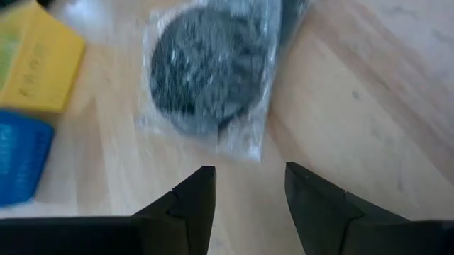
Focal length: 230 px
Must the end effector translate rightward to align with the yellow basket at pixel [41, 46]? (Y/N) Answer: N
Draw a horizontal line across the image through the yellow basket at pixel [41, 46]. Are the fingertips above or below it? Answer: The fingertips appear below the yellow basket at pixel [41, 46] in the image.
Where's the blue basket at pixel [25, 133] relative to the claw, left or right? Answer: Left for the blue basket at pixel [25, 133].
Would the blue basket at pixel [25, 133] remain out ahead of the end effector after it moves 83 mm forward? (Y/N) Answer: Y
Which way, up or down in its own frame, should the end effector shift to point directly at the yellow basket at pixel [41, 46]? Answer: To aim directly at the yellow basket at pixel [41, 46], the end effector must shift, in its own frame, up.
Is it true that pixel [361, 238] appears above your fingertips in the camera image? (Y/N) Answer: N.
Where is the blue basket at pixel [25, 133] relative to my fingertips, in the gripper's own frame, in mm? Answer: The hand-frame displacement from the fingertips to the blue basket at pixel [25, 133] is 226 mm to the left, 31 mm down and 128 mm forward.
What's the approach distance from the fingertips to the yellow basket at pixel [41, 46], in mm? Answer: The yellow basket at pixel [41, 46] is 153 mm ahead.
